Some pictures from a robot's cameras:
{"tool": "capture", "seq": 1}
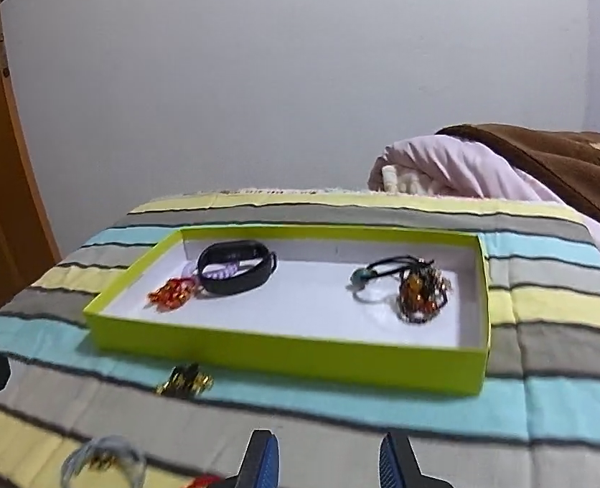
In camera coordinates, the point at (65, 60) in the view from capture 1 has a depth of 118 centimeters.
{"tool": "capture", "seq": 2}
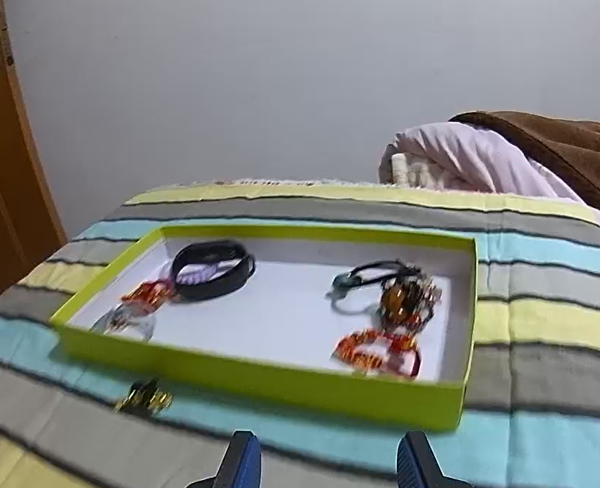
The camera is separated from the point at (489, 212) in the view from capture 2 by 41 centimeters.
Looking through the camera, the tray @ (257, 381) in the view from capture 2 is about 22 centimeters away.
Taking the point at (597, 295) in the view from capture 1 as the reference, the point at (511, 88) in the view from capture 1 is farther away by 119 centimeters.
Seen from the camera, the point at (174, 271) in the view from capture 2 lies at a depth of 34 centimeters.
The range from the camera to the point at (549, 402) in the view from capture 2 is 19 centimeters.
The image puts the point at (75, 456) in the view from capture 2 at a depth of 21 centimeters.
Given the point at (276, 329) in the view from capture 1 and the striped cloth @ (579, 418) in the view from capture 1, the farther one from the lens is the point at (276, 329) in the view from capture 1.
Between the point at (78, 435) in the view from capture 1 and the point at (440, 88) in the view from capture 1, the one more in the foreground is the point at (78, 435) in the view from capture 1.
